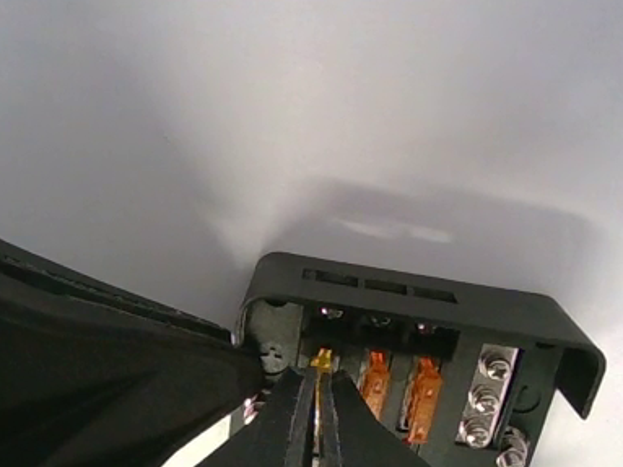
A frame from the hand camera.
Operator: If I jog the gripper right, will it be heading toward the fuse at (376, 378)? Return a boolean.
Robot: True
Operator: What's the sideways direction that gets the gripper in line with the orange terminal block at (426, 383)?
Robot: Right
